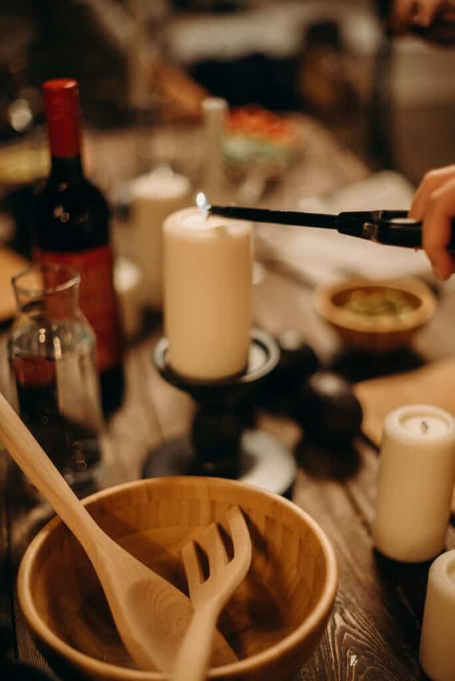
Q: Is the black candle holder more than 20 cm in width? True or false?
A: False
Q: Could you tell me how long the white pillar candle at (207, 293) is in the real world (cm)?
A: Probably 13.1 cm.
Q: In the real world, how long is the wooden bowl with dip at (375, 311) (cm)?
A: 12.1 cm or so.
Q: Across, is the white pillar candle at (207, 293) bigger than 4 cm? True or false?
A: True
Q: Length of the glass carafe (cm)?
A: Roughly 19.8 cm at its longest.
